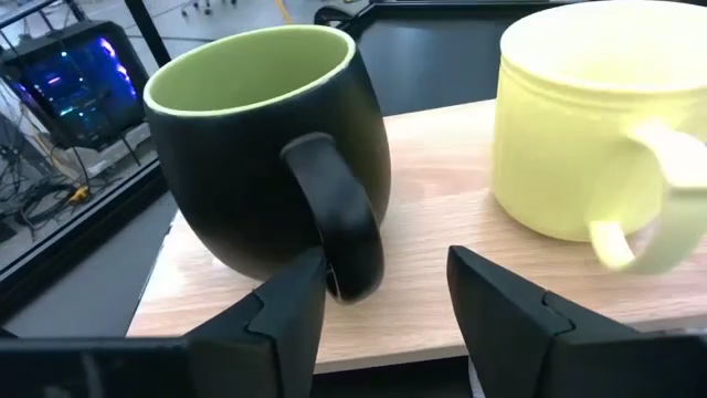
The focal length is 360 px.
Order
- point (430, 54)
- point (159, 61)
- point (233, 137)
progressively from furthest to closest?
point (430, 54) > point (159, 61) > point (233, 137)

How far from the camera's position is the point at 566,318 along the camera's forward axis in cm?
6.3

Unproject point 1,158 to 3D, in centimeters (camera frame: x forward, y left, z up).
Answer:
(218.7, 218.7, 27.4)

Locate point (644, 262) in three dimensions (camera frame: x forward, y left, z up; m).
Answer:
(0.135, -0.110, -0.023)

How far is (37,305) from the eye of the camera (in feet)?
0.899

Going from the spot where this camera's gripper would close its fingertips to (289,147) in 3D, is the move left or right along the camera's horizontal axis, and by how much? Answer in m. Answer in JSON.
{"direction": "left", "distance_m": 0.033}

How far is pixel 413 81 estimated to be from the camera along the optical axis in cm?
43.5

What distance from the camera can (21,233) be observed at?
1.765 meters

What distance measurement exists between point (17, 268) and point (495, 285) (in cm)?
36.6

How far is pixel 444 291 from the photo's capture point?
0.179 m

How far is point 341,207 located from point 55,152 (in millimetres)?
2587

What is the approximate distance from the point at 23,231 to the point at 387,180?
2.327 metres

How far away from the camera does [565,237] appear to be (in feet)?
0.587

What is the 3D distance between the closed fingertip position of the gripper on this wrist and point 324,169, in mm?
37

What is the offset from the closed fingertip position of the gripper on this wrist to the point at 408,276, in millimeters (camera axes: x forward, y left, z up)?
(79, -17, -20)

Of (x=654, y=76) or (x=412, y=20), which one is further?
(x=412, y=20)

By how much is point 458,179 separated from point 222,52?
15.9cm

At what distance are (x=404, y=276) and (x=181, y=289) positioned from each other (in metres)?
0.129

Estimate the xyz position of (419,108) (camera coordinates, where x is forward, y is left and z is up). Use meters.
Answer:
(0.386, -0.068, 0.102)

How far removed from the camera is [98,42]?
1.946 meters

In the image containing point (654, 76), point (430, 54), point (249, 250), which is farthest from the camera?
point (430, 54)

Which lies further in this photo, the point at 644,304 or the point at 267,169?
the point at 644,304

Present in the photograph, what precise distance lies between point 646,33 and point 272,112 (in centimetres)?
17.8

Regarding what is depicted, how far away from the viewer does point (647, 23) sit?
0.166m

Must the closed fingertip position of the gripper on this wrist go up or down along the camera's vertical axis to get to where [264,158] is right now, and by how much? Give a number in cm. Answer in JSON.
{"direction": "up", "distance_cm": 3.5}

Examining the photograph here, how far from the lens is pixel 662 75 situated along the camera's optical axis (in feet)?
0.536

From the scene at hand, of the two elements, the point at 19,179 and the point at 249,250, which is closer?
the point at 249,250
